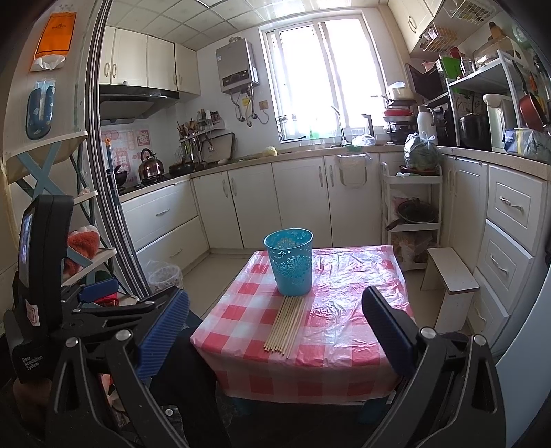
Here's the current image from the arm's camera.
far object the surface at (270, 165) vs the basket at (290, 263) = surface at (270, 165)
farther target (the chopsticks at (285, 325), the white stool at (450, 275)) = white stool
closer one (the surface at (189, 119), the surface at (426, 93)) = surface at (426, 93)
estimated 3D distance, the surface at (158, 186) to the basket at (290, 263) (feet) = 4
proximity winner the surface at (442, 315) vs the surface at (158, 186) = surface at (442, 315)
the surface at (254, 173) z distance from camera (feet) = 5
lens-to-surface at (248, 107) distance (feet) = 6
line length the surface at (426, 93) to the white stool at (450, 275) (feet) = 5
